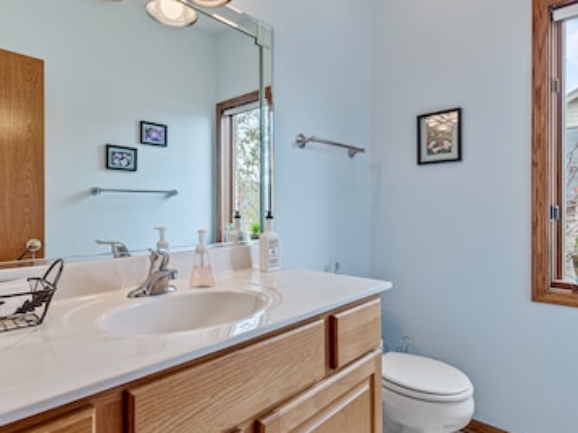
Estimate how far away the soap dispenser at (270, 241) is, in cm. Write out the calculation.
Edges: (269, 210), (269, 272)
True span ≈ 23.9 cm
Apparent span = 272 - 210 = 62 px
Focal length ≈ 390 px
Depth = focal length * true span / apparent span = 390 * 23.9 / 62 = 150.3 cm
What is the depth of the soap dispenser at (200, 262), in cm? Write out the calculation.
Edges: (202, 228), (201, 288)
True span ≈ 19.1 cm
Apparent span = sqrt((202 - 201)^2 + (288 - 228)^2) = 60 px
Depth = focal length * true span / apparent span = 390 * 19.1 / 60 = 124.2 cm
